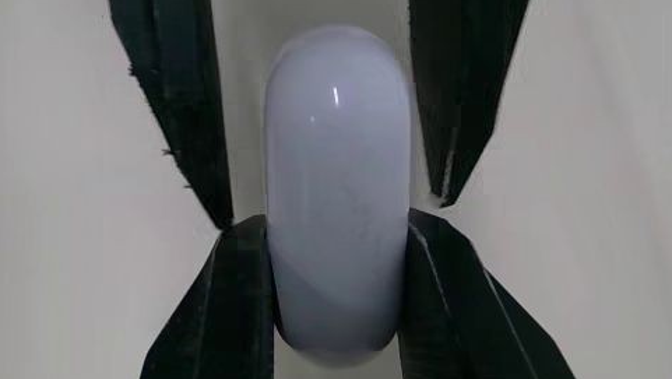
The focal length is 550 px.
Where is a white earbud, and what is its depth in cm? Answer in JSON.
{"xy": [336, 112], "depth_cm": 7.3}
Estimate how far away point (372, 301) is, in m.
0.077
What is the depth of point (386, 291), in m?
0.078
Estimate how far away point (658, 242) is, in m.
0.188
